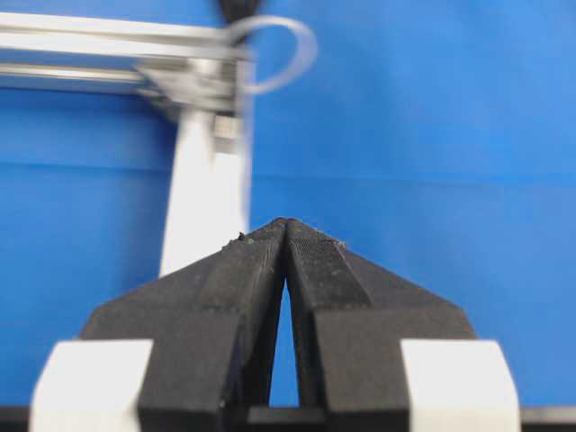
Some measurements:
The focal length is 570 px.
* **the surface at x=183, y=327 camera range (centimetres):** 7.1
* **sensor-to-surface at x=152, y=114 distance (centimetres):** 32.1
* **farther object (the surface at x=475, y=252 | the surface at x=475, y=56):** surface at x=475, y=56
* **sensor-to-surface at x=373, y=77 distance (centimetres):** 36.5
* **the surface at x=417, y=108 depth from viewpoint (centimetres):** 35.3
